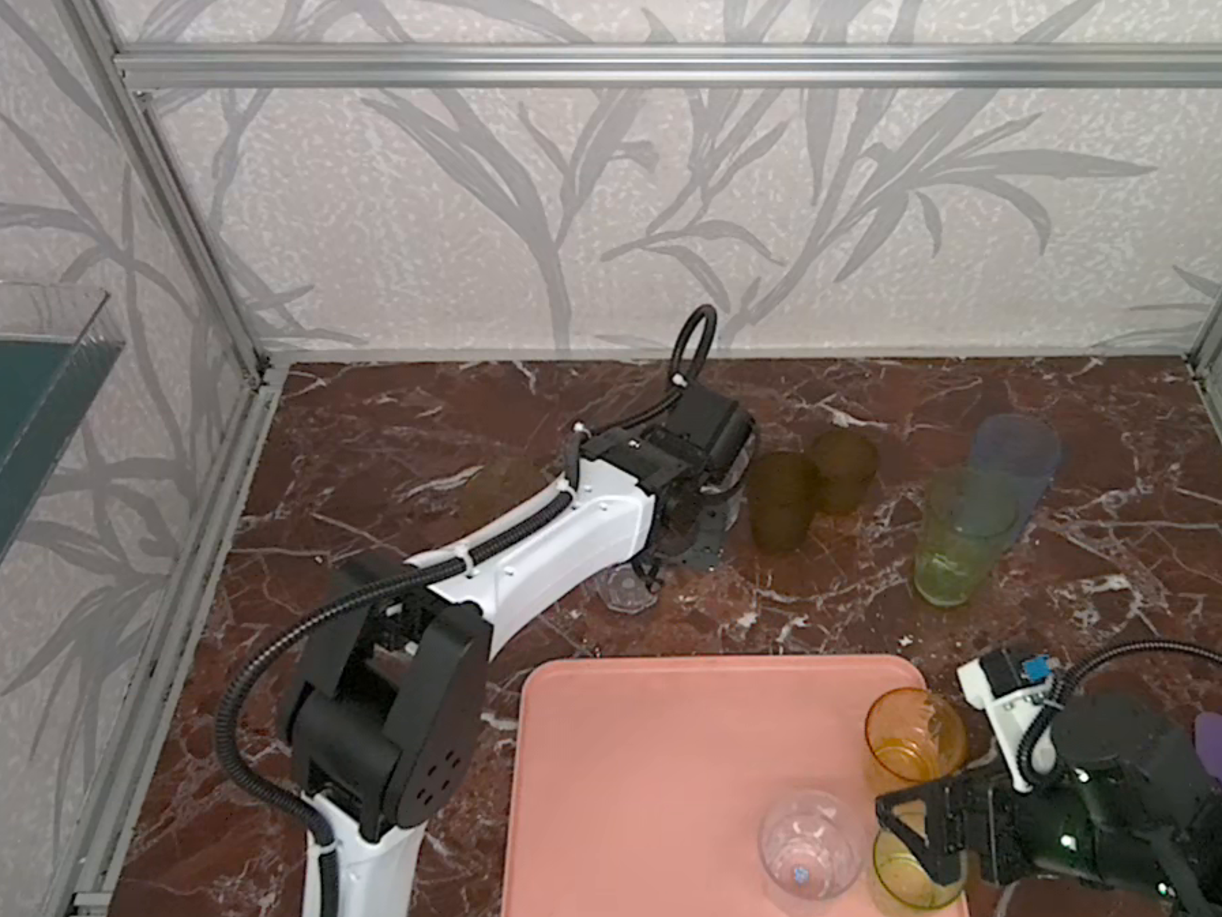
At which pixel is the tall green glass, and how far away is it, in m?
(963, 523), 0.940 m
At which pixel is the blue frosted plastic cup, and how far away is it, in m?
(1014, 461), 1.007 m
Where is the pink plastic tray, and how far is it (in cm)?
(631, 838), 85.6 cm
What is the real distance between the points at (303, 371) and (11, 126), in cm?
43.4
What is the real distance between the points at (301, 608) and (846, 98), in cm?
76.1
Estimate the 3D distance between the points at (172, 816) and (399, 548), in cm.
32.0
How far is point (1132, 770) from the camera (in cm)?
55.0
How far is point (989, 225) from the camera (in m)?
1.149
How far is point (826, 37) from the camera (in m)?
0.974
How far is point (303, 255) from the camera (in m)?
1.166
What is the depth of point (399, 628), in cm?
56.8
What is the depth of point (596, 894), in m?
0.834
